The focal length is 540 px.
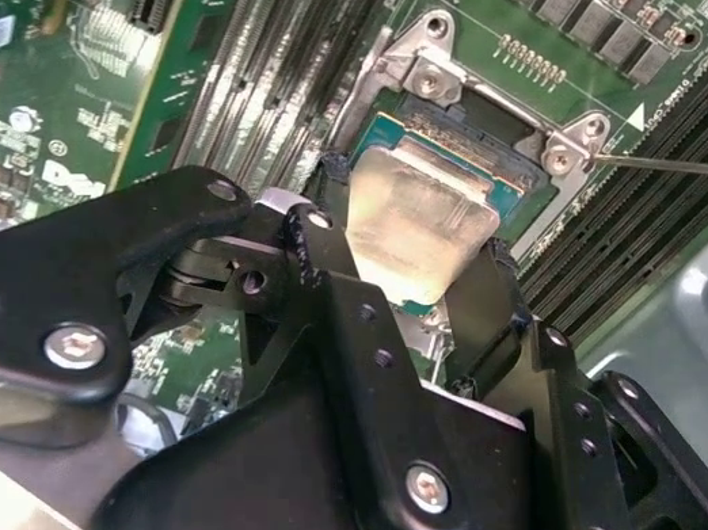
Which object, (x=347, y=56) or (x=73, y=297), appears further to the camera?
(x=347, y=56)

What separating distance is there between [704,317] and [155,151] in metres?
0.178

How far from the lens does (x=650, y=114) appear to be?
0.503ft

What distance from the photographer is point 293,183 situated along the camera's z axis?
17.0 centimetres

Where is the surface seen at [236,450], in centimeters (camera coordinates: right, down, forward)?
(-1.3, 2.1, 6.3)

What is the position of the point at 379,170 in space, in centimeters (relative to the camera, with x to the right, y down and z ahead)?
(0.6, -2.4, 13.7)

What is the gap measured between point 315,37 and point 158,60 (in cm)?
4.5

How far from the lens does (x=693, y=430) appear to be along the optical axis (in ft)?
0.519

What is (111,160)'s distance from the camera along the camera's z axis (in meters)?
0.170

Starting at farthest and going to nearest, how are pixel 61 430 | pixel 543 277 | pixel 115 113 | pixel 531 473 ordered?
pixel 543 277 > pixel 115 113 > pixel 531 473 > pixel 61 430

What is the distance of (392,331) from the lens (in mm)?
85

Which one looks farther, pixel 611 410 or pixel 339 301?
pixel 611 410

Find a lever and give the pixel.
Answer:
(701, 168)

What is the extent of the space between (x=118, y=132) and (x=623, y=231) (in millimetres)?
163

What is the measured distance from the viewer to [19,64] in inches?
6.05

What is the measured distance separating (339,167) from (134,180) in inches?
2.20

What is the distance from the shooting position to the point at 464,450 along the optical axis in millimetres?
80

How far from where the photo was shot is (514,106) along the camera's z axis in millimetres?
150
